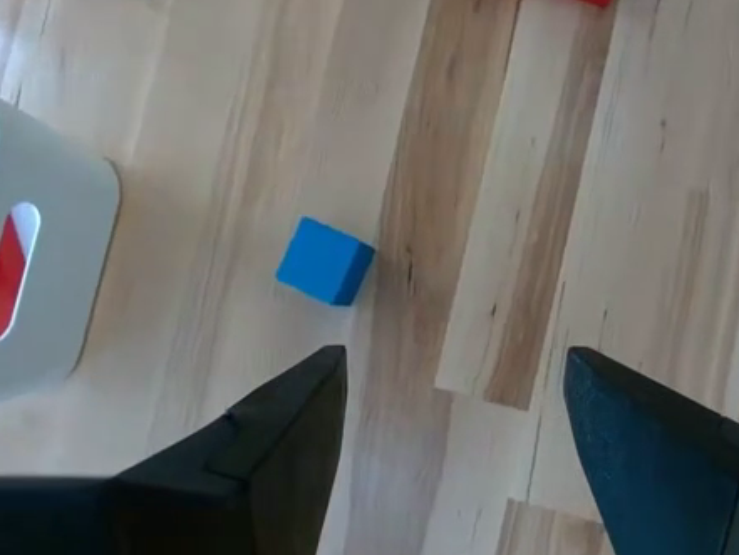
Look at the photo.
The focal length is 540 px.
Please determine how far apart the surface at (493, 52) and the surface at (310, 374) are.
They're about 8.6 in apart.
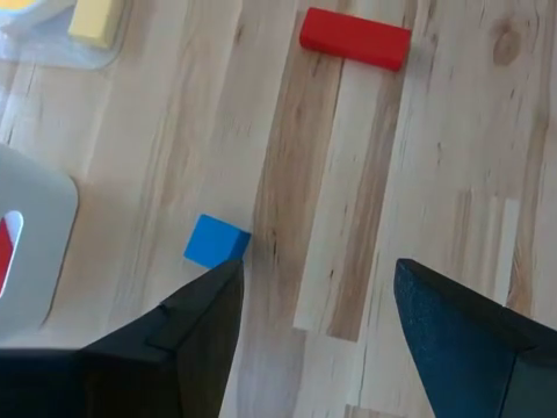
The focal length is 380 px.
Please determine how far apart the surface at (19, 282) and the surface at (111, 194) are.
They're about 3.3 in apart.
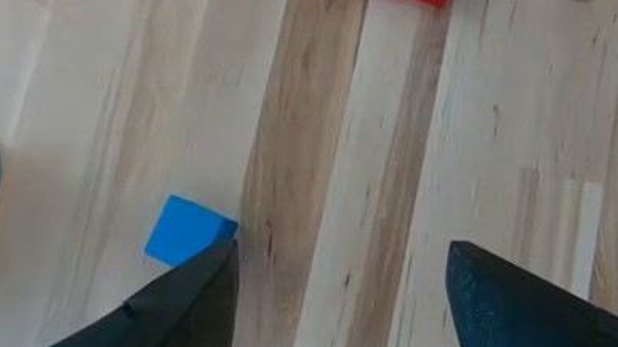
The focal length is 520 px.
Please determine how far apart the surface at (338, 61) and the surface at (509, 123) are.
They're about 3.7 in apart.
